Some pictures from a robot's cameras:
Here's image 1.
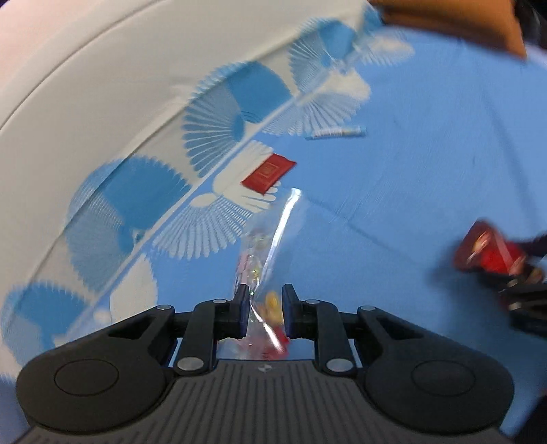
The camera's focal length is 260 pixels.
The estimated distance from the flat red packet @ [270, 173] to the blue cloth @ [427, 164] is 10 in.
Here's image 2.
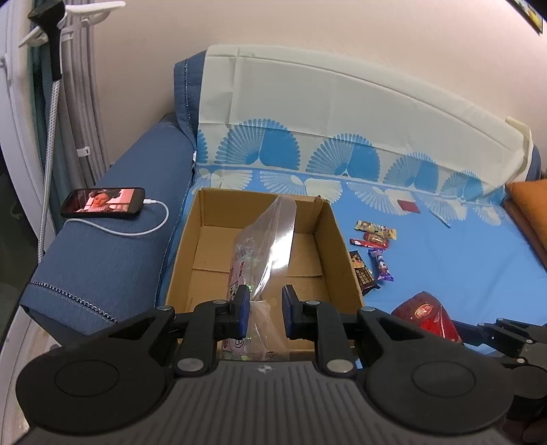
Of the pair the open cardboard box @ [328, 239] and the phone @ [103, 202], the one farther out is the open cardboard box.
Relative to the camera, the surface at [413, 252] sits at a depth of 25 in.
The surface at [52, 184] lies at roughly 26 in from the camera.
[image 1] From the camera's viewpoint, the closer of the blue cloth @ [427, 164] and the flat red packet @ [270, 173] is the blue cloth.
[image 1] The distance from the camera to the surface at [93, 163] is 13 in.
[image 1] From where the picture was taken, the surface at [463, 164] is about 11 in away.
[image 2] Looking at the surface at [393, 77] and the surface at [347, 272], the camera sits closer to the surface at [347, 272].
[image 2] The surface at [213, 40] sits 28 in from the camera.
